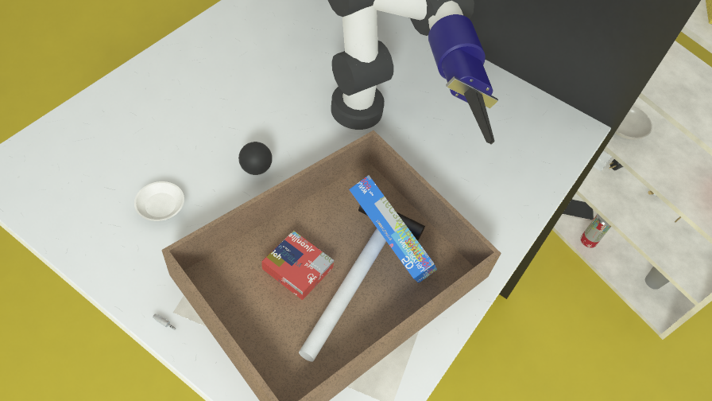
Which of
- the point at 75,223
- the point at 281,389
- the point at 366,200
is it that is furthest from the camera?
the point at 75,223

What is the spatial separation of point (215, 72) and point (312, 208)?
36.9 cm

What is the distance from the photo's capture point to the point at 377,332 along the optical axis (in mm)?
921

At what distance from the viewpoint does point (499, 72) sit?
1.282 meters

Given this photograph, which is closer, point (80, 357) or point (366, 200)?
point (366, 200)

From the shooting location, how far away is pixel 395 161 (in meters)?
1.035

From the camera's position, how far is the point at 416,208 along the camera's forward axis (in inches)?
41.55

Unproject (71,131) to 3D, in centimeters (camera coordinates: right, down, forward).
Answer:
(-50.0, -12.1, 108.9)

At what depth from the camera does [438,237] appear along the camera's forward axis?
3.375ft

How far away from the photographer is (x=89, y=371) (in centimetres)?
158.3

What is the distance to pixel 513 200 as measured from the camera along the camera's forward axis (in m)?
1.093

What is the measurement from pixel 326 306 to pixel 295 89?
462 millimetres

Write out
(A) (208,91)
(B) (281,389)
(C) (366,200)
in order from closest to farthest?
1. (B) (281,389)
2. (C) (366,200)
3. (A) (208,91)

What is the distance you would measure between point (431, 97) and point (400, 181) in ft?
0.818

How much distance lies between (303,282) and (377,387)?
185 millimetres

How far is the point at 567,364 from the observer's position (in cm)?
171.7

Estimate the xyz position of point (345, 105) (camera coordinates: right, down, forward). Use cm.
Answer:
(-2.0, -17.4, 113.9)

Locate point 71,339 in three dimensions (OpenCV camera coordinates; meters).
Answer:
(-0.747, 0.364, 1.627)

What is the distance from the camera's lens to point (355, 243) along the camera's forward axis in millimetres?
1007

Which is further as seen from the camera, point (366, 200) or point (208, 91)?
point (208, 91)

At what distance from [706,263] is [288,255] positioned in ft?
4.266

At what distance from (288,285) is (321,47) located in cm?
55.8

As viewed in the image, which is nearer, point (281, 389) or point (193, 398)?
point (281, 389)
